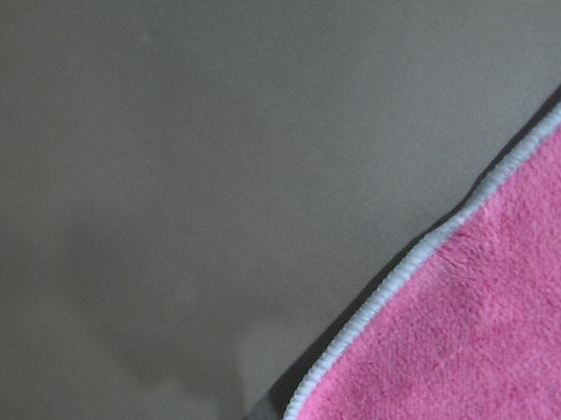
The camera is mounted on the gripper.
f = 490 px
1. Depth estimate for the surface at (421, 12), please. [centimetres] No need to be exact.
18 cm
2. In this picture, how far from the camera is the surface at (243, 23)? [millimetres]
177 mm
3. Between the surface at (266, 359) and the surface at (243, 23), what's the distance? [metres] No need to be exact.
0.12 m
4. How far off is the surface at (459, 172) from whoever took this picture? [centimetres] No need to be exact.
18 cm
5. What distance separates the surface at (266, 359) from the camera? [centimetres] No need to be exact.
17 cm
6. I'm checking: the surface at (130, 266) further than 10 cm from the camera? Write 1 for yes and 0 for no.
1
